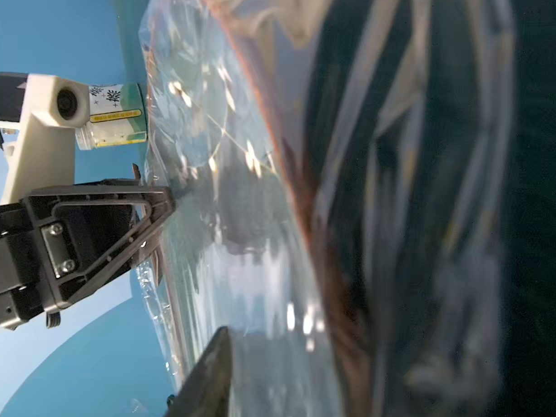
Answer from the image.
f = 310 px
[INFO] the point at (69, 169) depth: 8.3 inches
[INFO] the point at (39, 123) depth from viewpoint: 7.5 inches
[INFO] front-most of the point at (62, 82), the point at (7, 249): the point at (7, 249)
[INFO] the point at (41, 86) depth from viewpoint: 7.3 inches
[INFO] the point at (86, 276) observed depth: 6.9 inches
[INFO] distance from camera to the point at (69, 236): 6.7 inches
